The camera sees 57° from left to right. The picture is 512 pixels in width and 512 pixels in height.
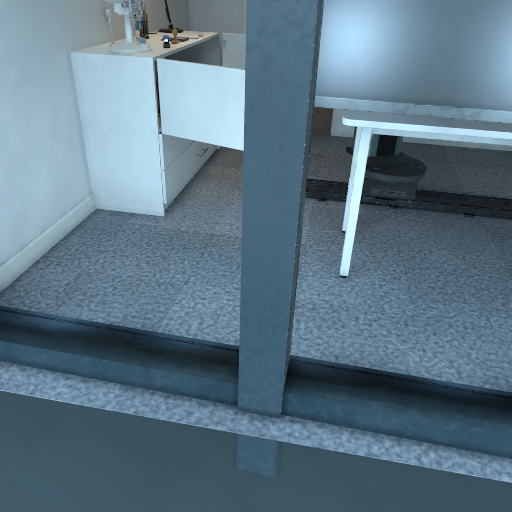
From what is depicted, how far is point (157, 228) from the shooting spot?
255.6 cm

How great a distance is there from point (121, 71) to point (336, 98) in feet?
5.013

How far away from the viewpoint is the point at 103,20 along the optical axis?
2577 mm

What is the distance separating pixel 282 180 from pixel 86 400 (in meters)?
0.991

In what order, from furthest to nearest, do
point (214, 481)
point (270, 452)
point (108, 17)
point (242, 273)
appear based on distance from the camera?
point (108, 17) → point (214, 481) → point (270, 452) → point (242, 273)

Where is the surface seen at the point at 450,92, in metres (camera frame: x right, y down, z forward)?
(0.463, -0.389, 1.110)

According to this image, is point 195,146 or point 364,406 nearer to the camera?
point 364,406

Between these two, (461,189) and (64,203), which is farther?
(461,189)

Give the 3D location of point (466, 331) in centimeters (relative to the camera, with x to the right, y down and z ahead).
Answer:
(85.2, 30.6, 188.6)

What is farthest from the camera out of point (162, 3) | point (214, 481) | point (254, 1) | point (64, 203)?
point (162, 3)

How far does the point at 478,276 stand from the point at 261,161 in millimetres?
1619

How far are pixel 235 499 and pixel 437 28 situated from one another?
1.672 metres

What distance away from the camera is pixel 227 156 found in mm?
3620

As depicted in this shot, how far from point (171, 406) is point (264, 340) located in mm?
424

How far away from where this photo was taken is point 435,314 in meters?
1.977

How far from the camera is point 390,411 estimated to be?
1393mm

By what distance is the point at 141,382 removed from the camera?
155.4cm

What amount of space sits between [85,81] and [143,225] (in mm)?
787

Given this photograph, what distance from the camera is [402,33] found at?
1.069 metres

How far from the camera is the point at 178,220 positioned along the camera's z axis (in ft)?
8.688

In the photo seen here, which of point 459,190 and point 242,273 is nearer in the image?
point 242,273

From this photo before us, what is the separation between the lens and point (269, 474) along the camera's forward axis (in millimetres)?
1633

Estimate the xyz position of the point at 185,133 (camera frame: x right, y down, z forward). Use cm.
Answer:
(-35.7, -62.1, 236.2)
